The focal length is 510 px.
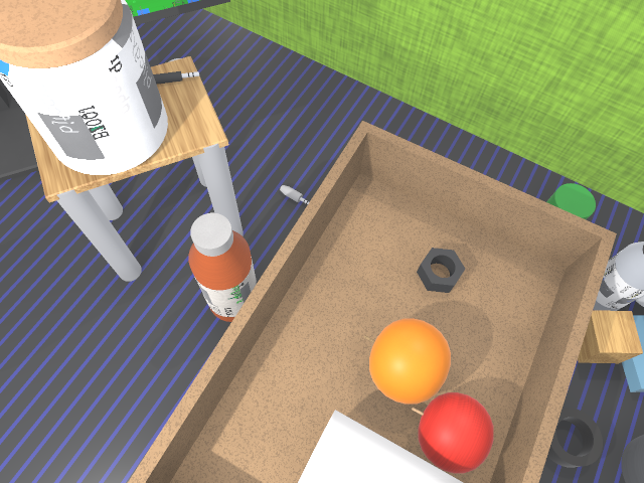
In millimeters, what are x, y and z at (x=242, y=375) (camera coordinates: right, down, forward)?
(-73, 123, 469)

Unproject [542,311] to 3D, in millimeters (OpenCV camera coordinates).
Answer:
(219, 69, 508)

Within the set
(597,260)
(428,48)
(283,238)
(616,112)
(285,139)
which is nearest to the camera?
(597,260)

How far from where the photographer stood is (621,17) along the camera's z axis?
2.061 feet

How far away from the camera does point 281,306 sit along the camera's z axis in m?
0.500

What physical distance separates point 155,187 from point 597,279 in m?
0.446

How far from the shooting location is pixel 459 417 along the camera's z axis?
0.401 meters

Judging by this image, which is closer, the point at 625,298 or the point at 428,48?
the point at 625,298

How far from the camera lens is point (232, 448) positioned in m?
0.442

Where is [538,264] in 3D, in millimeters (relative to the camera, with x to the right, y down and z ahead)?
(225, 23, 531)

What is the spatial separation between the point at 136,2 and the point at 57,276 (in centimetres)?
29.0

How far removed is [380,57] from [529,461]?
2.292 ft

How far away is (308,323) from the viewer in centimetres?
49.4

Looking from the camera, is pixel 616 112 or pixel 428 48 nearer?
pixel 616 112

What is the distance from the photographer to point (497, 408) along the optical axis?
0.465 metres

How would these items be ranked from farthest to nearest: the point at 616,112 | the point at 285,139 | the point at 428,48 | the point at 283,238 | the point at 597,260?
1. the point at 428,48
2. the point at 616,112
3. the point at 285,139
4. the point at 283,238
5. the point at 597,260

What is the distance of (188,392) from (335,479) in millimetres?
127

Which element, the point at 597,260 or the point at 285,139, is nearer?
the point at 597,260

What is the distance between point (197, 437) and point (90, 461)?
0.092m

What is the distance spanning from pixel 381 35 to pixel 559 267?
1.655ft

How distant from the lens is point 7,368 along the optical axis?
467 mm

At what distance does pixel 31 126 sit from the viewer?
1.270ft

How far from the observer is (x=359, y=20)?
84.4cm
